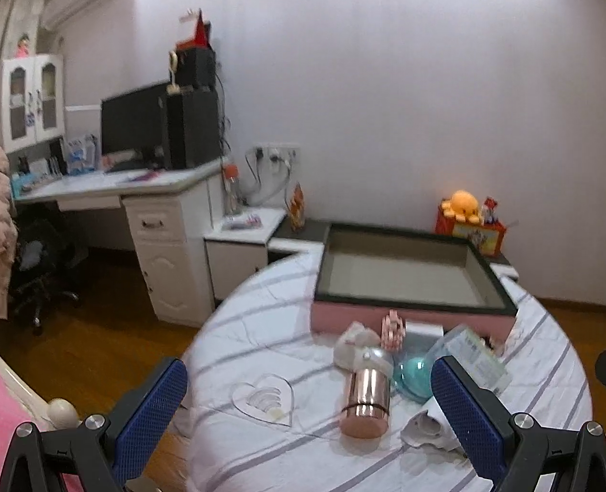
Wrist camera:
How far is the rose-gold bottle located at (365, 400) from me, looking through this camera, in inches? It's about 9.0 in away.
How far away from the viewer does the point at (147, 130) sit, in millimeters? 1332 mm from the camera.
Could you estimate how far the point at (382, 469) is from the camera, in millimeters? Its depth is about 194 mm.
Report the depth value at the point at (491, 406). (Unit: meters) Roughly 0.065 m.
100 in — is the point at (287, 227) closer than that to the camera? Yep
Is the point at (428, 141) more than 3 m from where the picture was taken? Nope
